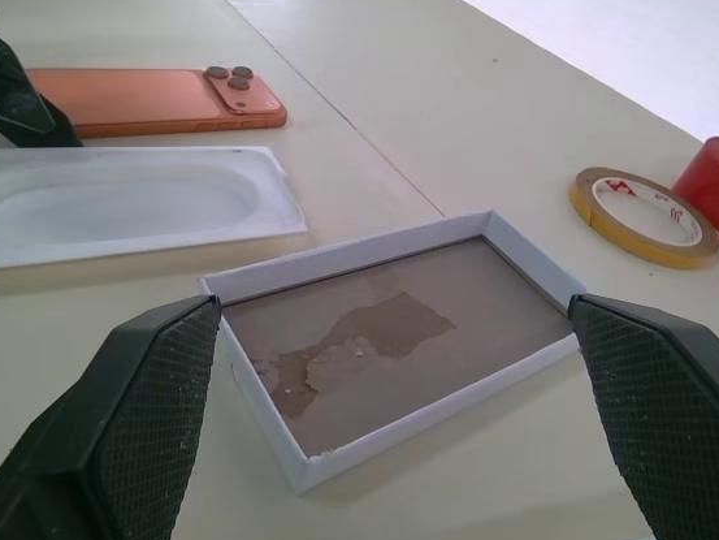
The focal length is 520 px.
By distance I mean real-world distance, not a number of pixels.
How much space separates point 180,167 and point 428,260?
158 mm

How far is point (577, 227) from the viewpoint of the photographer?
358 millimetres

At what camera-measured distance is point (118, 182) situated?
0.936 feet

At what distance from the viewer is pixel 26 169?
0.269 metres

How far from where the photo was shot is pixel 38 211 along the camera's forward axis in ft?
0.827

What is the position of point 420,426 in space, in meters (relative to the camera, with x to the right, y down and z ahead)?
(0.024, 0.062, 0.204)

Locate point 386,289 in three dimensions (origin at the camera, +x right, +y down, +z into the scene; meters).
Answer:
(0.014, 0.010, 0.266)

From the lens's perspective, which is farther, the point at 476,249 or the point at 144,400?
the point at 476,249

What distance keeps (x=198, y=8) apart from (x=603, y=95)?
0.461 metres

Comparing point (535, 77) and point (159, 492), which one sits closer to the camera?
point (159, 492)

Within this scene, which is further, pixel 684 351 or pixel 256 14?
pixel 256 14

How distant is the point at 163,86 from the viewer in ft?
1.196

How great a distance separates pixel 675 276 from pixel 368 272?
0.699 feet

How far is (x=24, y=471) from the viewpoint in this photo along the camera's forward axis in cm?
5.4

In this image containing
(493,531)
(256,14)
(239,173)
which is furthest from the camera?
(256,14)

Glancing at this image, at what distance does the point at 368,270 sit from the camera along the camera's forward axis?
275 millimetres

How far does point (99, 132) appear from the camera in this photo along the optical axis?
30.9 cm

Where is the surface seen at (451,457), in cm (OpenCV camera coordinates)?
(3.6, 7.3, 20.0)

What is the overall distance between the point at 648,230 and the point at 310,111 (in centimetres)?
26.8

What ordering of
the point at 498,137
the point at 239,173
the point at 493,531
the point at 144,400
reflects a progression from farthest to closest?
the point at 498,137, the point at 239,173, the point at 493,531, the point at 144,400

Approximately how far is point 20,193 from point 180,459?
242 mm

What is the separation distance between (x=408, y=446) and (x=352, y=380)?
3.6cm

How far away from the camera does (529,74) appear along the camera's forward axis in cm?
59.2
